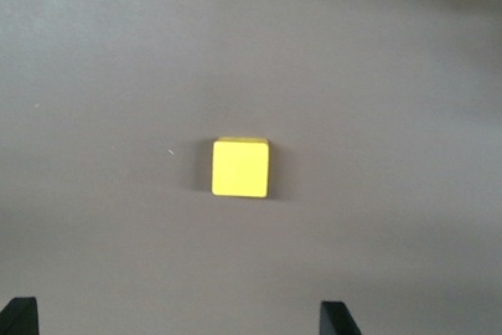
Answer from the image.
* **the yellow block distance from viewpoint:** 43.4 centimetres
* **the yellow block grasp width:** 5.0 centimetres
